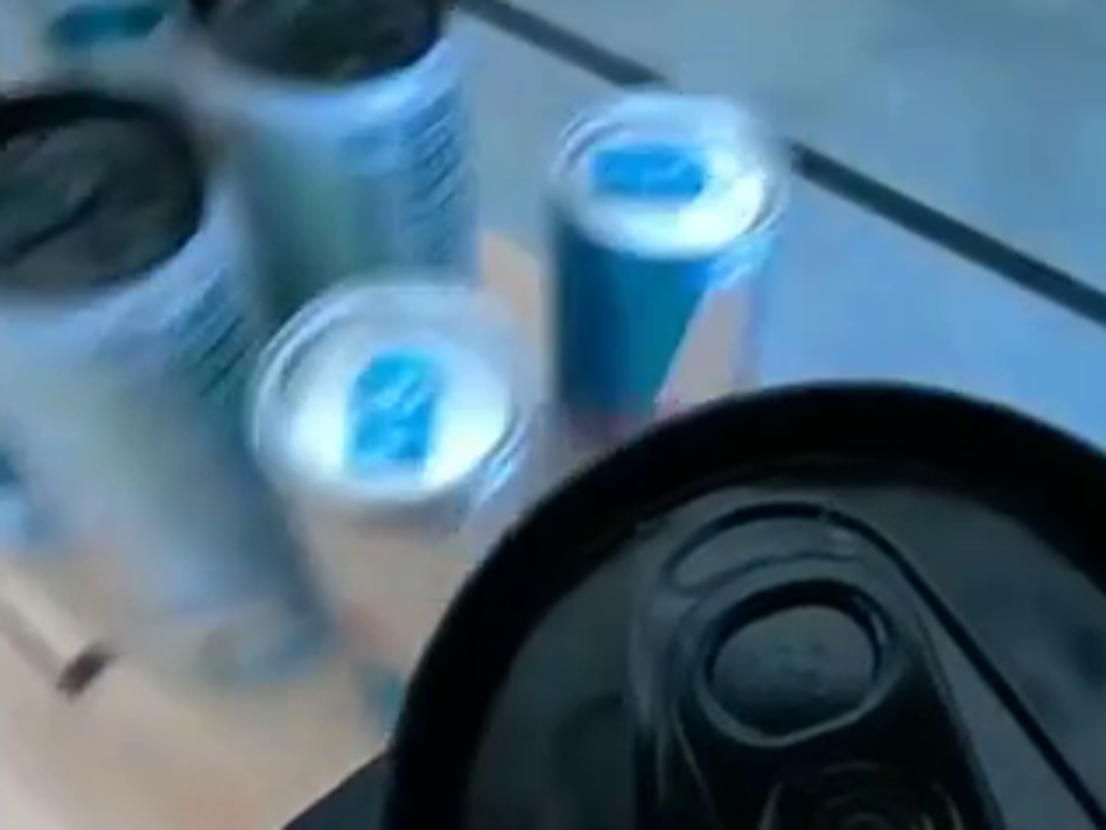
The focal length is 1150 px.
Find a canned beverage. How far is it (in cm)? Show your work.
Position in the image: (666, 159)
Opposite edges: (554, 267), (761, 267)
Size in the image = 761 - 554 = 207 px
True size ≈ 4.7 cm
Depth = focal length * true size / size in the image = 1150 * 4.7 / 207 = 26.1 cm
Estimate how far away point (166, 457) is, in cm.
21.8
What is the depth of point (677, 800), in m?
0.078
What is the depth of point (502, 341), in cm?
23.1
